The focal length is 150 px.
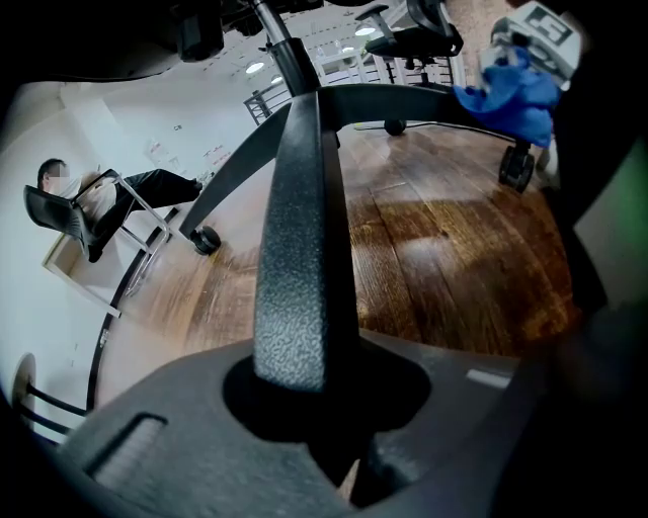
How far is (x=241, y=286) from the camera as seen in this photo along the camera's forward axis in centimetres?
21.2

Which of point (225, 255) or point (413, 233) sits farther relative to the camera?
point (225, 255)

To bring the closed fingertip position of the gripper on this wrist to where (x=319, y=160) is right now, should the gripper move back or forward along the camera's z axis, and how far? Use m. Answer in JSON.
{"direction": "back", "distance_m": 0.026}

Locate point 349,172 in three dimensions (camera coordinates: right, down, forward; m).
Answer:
(0.053, -0.178, 0.302)

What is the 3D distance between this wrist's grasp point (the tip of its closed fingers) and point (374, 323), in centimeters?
3.9

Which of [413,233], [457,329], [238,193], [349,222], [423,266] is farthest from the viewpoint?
[238,193]

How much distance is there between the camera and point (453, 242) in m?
0.14

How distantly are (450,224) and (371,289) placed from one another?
126 millimetres

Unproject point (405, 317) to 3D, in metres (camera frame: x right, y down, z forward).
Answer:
(0.070, 0.054, 0.119)

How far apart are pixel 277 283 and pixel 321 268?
2.1 centimetres

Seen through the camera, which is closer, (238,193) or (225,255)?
(225,255)

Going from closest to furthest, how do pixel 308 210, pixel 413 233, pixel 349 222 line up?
1. pixel 308 210
2. pixel 413 233
3. pixel 349 222

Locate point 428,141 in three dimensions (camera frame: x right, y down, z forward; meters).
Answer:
(0.265, -0.294, 0.293)

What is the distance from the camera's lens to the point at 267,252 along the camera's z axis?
7.1 centimetres

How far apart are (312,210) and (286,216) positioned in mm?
14

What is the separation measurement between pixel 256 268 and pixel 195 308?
15.4cm

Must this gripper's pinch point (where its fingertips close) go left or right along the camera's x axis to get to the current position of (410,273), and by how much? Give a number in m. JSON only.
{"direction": "right", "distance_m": 0.076}

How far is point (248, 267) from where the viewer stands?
0.23 metres

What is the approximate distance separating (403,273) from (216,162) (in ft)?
12.97

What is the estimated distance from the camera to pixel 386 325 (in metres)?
0.12

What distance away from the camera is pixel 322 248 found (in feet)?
0.21

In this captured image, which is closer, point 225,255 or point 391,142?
point 225,255

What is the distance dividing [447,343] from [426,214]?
0.488ft

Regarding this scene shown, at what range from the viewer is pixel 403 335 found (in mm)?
111

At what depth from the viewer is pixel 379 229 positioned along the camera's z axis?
0.608ft

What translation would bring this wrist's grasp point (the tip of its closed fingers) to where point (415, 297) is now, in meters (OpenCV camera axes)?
(0.074, -0.015, 0.015)

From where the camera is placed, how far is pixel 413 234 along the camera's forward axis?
0.535 feet
